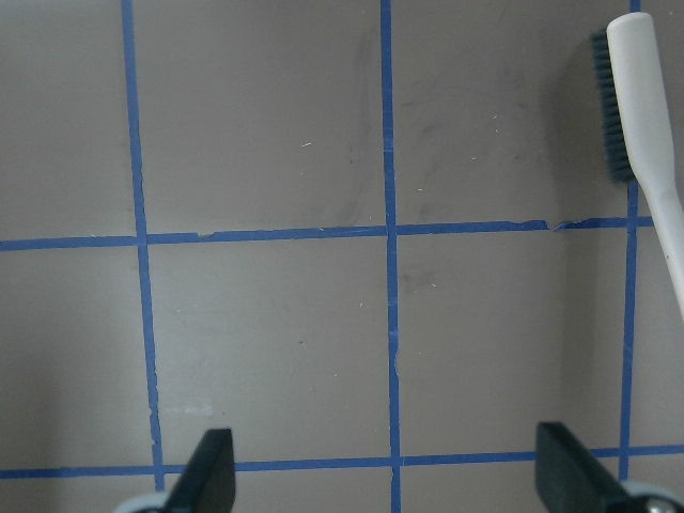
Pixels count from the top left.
How far do the fingertips need to slide left or right to match up with the beige hand brush at <641, 119> in cm? Positive means left. Answer: -23.9
In the gripper's own frame, what's the up/down move from the current aim to the beige hand brush at <641, 119> in cm? Count up as positive. Answer: 14.8
From the tips of the fingers, how far forward along the approach axis is the beige hand brush at <641, 119> in cm? Answer: 27.9
